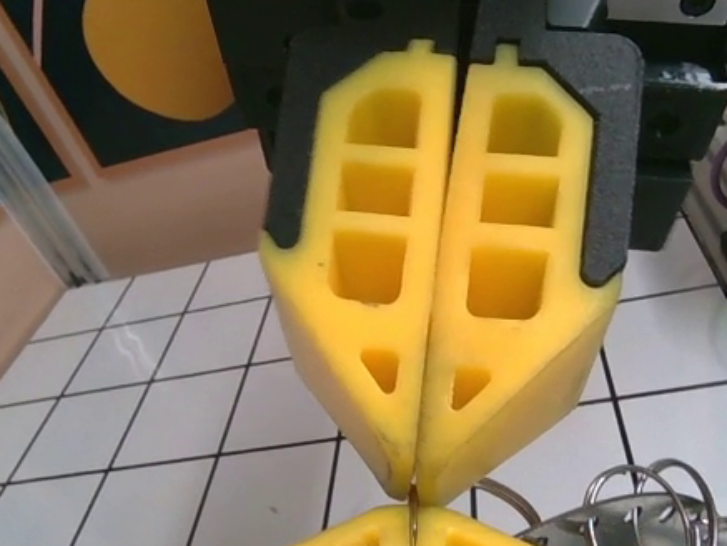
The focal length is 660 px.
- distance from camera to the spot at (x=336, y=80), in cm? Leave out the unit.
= 10.3
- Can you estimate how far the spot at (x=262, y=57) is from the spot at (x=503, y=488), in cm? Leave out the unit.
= 32.8
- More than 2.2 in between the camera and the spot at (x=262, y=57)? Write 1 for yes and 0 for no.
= 1
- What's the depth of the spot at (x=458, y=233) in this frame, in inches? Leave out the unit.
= 3.6
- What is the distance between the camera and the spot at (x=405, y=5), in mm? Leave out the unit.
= 109
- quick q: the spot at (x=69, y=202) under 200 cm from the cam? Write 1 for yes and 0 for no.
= 1
